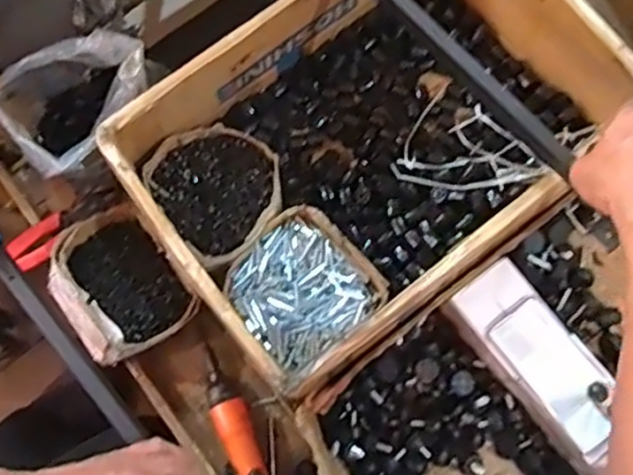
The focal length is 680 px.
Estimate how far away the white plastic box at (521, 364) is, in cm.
73.7
